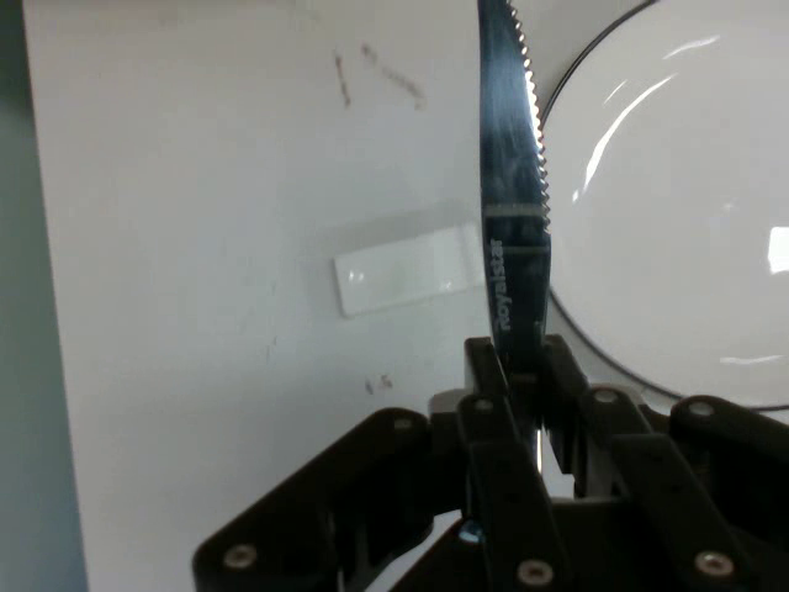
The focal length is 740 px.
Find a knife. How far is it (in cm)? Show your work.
Pixel: (515, 239)
Edge pixels: (480, 187), (546, 183)
Size in the image = sqrt((546 - 480)^2 + (187 - 183)^2) = 66 px
True size: about 1.5 cm
Distance = focal length * true size / size in the image = 740 * 1.5 / 66 = 16.8 cm
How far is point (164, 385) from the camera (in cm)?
40.0
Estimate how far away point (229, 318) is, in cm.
39.3
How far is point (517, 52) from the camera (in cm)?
17.1
